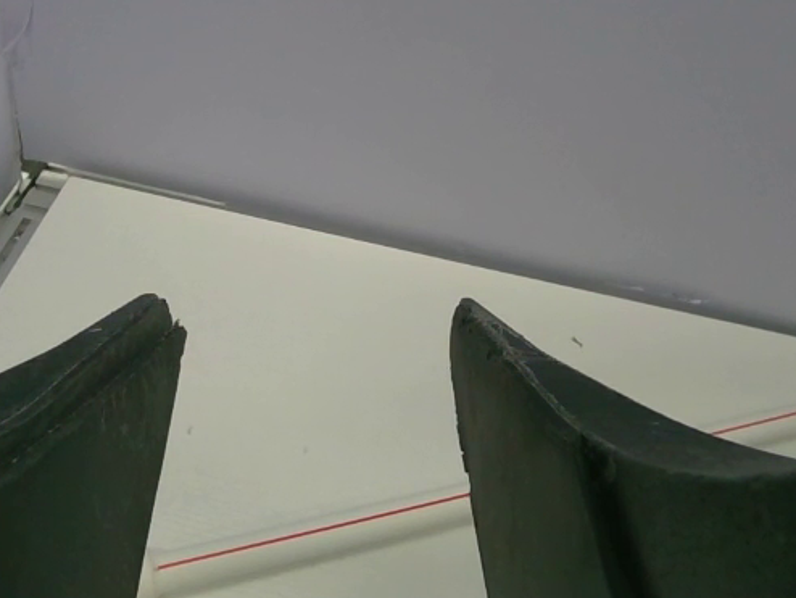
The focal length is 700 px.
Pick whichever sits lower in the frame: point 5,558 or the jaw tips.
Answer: point 5,558
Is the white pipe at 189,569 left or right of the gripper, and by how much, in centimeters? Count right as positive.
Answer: -8.8
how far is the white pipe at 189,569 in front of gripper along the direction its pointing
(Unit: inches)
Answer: 1.2
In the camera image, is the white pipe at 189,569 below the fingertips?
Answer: yes
